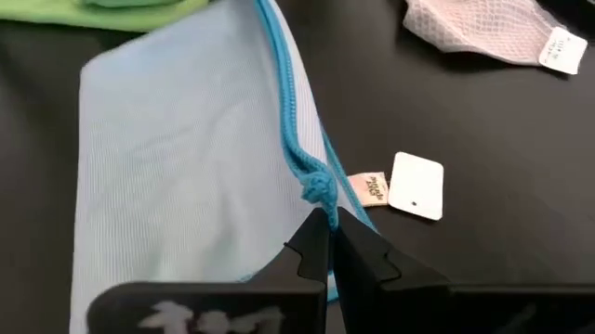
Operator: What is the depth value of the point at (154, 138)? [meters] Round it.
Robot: Approximately 0.20 meters.
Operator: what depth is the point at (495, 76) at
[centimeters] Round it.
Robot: Approximately 28 centimeters.
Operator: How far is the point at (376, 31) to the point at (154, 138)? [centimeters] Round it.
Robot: Approximately 24 centimeters.
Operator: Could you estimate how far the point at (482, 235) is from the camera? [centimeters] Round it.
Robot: Approximately 19 centimeters.
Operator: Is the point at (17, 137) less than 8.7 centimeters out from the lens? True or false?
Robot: False.
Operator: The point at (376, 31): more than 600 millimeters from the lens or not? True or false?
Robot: False.
